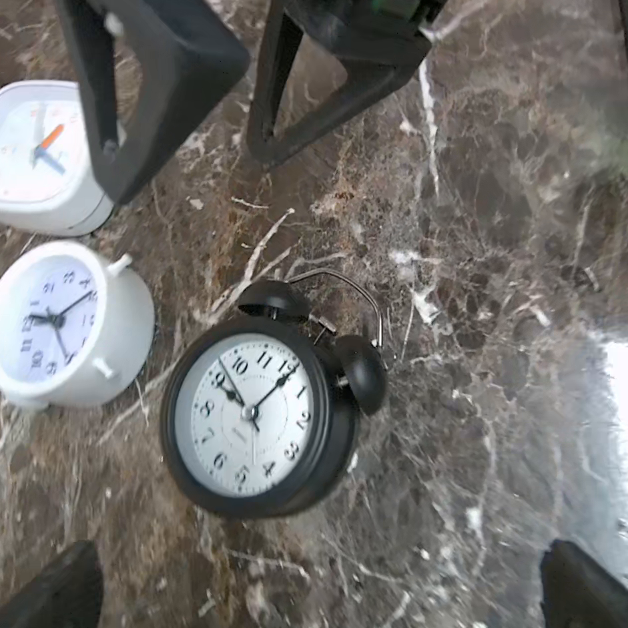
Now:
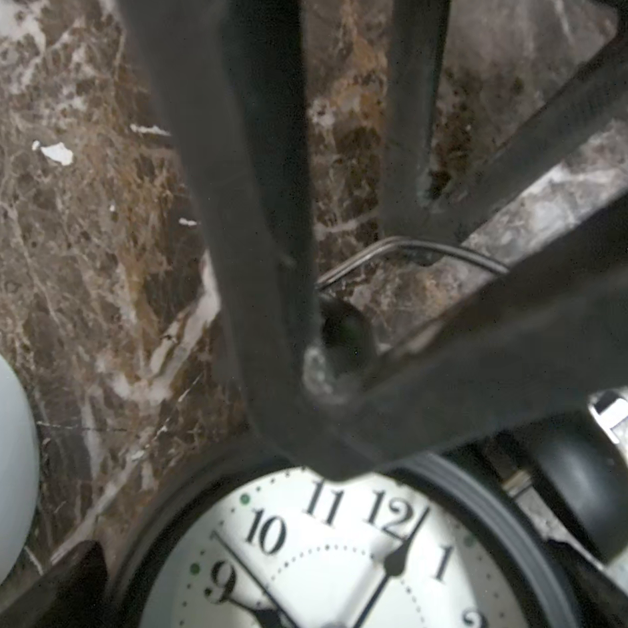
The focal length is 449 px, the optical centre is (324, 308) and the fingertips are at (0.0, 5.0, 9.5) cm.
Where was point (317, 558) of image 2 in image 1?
[256, 380]
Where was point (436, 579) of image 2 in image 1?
[297, 397]
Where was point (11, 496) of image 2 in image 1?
[139, 346]
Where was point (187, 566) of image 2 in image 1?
[207, 371]
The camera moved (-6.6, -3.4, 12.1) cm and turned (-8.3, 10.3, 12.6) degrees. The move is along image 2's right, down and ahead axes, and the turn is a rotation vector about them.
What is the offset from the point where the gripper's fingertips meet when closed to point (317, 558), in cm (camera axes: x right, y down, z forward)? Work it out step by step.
In image 1: (256, 380)
Lens distortion: small
Without the rotation = (256, 380) rotated by (8.3, -10.3, -12.6) degrees = (183, 339)
Shift in y = 339 - 558 = -219 px
Pixels from centre = 339 - 308 = 31 px
Depth = (focal length * move down - pixels from centre * move ahead) / shift = (449 * (-3.4) - 31 * 12.1) / (-219) = (-1526.6 - 375.1) / (-219) = -1901.7 / (-219) = 8.7 cm
Right of the camera: about -0.1 cm
Down from the camera: about 4.5 cm
Offset = (right, down, depth) - fingertips = (-0.1, 4.5, 8.7) - (0.0, 5.0, 9.5) = (-0.1, -0.5, -0.8) cm
Between the fingers? yes
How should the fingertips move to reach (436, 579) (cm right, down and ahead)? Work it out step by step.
In image 1: (297, 397)
Lens distortion: small
Without the rotation = (297, 397) rotated by (8.3, -10.3, -12.6) degrees = (229, 345)
Shift in y = 345 - 579 = -234 px
Pixels from centre = 345 - 308 = 37 px
Depth = (focal length * move down - pixels from centre * move ahead) / shift = (449 * (-3.4) - 37 * 12.1) / (-234) = (-1526.6 - 447.7) / (-234) = -1974.3 / (-234) = 8.4 cm
Right of the camera: about 2.1 cm
Down from the camera: about 4.8 cm
Offset = (right, down, depth) - fingertips = (2.1, 4.8, 8.4) - (0.0, 5.0, 9.5) = (2.1, -0.2, -1.1) cm
Between the fingers? maybe
